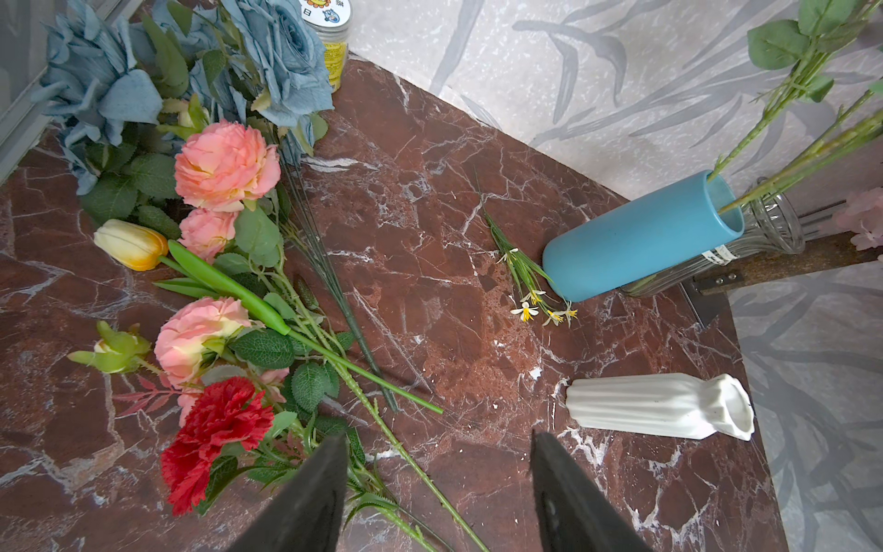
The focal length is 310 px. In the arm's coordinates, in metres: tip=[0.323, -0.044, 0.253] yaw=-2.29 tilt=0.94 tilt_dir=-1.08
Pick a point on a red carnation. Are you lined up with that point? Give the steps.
Red carnation: pixel (219, 425)
Going straight down, the gripper lands at: (331, 421)
Offset right in the image ≈ -0.078 m
Offset up in the image ≈ 0.002 m
Image right, in the arm's axes = (cos(yaw), sin(yaw)) = (cos(-2.29), sin(-2.29)) = (-0.659, -0.752)
Image up, in the arm's axes = (-sin(yaw), cos(yaw)) = (0.752, -0.659)
Move = offset right × image right + offset up × image up = -0.078 × (-0.659, -0.752) + 0.002 × (0.752, -0.659) = (0.053, 0.057) m
Target = tip + move = (0.323, -0.044) + (0.053, 0.057) = (0.376, 0.013) m
Distance to move = √(0.053² + 0.057²) = 0.078 m
Lined up (within 0.02 m)? 0.078 ≥ 0.02, so no
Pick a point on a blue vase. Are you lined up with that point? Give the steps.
Blue vase: pixel (639, 238)
Going straight down, the gripper lands at: (331, 421)
Offset right in the image ≈ 0.296 m
Offset up in the image ≈ 0.178 m
Image right, in the arm's axes = (cos(yaw), sin(yaw)) = (cos(-2.29), sin(-2.29)) = (-0.659, -0.752)
Image up, in the arm's axes = (-sin(yaw), cos(yaw)) = (0.752, -0.659)
Move = offset right × image right + offset up × image up = 0.296 × (-0.659, -0.752) + 0.178 × (0.752, -0.659) = (-0.061, -0.340) m
Target = tip + move = (0.323, -0.044) + (-0.061, -0.340) = (0.262, -0.384) m
Distance to move = √((-0.061)² + (-0.340)²) = 0.345 m
Lined up (within 0.02 m)? 0.345 ≥ 0.02, so no
